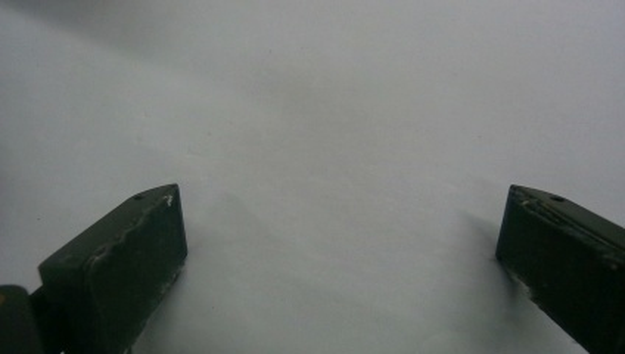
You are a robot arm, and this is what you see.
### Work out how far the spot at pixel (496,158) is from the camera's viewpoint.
11.3 centimeters

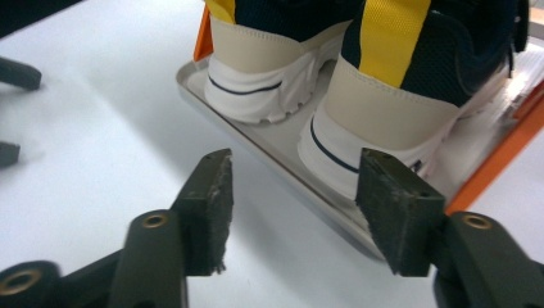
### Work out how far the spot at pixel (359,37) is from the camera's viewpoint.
12.1 centimeters

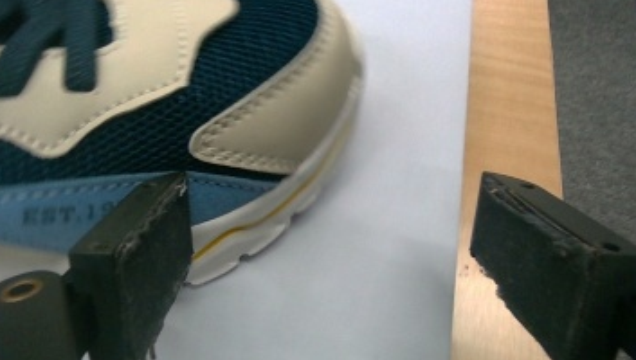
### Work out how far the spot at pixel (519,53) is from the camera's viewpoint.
17.7 centimeters

